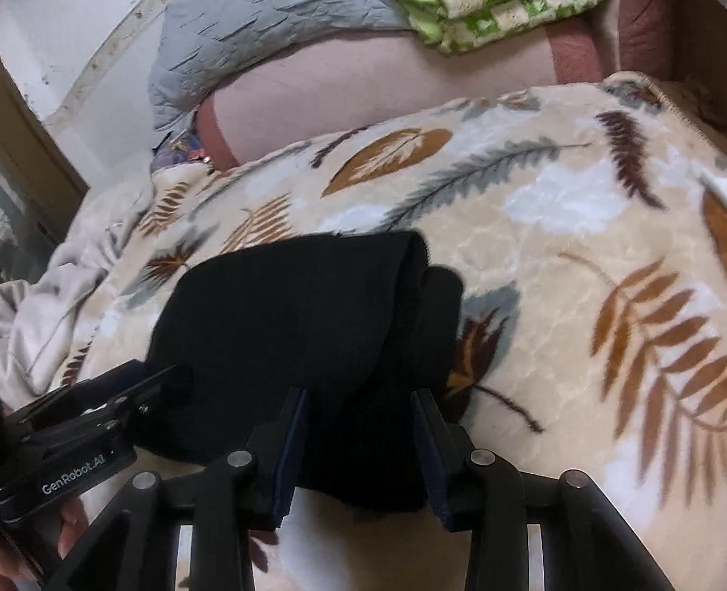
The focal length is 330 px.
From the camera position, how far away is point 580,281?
0.554 feet

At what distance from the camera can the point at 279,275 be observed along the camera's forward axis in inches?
7.13

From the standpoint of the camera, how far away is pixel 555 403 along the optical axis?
0.14m

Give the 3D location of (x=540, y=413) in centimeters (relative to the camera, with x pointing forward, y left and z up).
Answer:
(13.9, -8.9, -5.7)

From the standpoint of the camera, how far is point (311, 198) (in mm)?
354

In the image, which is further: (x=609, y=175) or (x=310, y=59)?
(x=310, y=59)

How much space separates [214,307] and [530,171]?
0.27 metres

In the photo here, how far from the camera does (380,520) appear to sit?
13.5 cm

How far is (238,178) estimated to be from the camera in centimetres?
50.2

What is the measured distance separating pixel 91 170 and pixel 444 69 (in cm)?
139.8

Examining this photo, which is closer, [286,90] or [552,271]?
[552,271]

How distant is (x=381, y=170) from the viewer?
34.1cm

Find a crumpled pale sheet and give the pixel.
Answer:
[55,318]

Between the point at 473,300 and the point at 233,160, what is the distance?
60.1 centimetres

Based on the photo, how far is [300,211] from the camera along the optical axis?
1.129 ft

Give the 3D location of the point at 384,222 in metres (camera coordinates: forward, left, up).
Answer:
(0.279, -0.019, 0.063)

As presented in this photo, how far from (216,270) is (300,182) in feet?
0.73

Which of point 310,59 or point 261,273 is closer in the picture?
point 261,273
